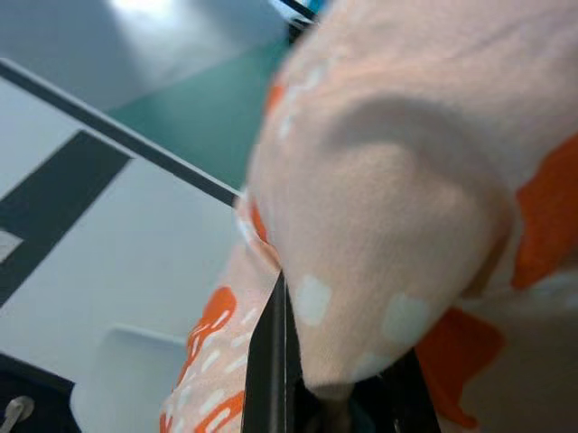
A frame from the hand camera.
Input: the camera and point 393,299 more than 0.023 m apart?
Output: Yes.
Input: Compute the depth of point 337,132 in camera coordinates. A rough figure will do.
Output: 0.06 m.
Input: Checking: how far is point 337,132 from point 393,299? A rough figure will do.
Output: 0.03 m.
